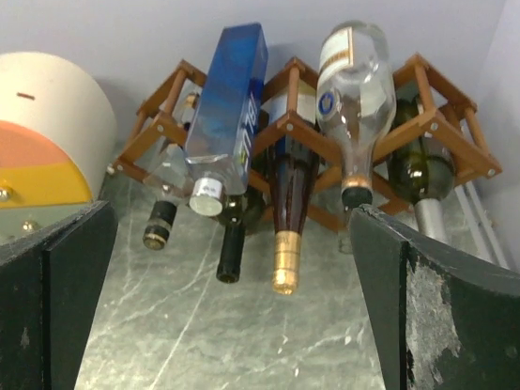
* **the dark bottle at column 420, row 169 horizontal side vs hand:** Right.
* **the wine rack at column 440, row 119 horizontal side vs hand:** Right.
* **forward fingertip travel left to the wine rack at column 440, row 119:** 232 mm.
* **the dark bottle at column 420, row 169 forward offset from fingertips along the tool axis:** 214 mm.
